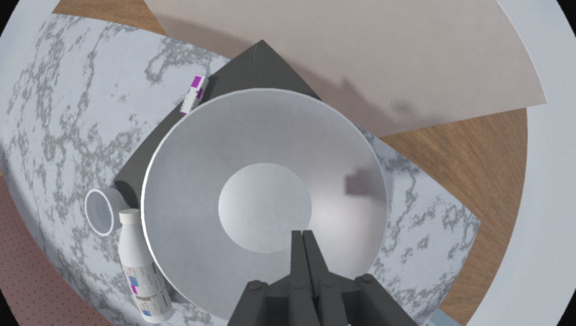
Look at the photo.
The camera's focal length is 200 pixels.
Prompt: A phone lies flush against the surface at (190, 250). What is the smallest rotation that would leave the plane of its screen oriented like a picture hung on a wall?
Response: 44°

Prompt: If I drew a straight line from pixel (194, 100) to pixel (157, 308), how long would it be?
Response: 28 cm

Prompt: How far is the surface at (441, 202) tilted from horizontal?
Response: 0°

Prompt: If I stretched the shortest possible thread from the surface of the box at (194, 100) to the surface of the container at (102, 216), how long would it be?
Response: 15 cm

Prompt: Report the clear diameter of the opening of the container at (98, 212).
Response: 6 cm

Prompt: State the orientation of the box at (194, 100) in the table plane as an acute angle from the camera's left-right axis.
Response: 72°

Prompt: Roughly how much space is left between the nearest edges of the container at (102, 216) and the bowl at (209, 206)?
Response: 9 cm

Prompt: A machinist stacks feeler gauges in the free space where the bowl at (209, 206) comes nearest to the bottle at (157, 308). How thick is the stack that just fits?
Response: 5 cm

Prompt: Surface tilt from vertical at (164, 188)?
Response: 38°

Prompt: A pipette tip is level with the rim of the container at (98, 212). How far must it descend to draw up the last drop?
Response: 3 cm

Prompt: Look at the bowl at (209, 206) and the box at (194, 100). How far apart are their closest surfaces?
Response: 5 cm

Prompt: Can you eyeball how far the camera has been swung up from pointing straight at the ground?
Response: 7°

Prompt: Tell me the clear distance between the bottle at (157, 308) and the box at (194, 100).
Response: 14 cm

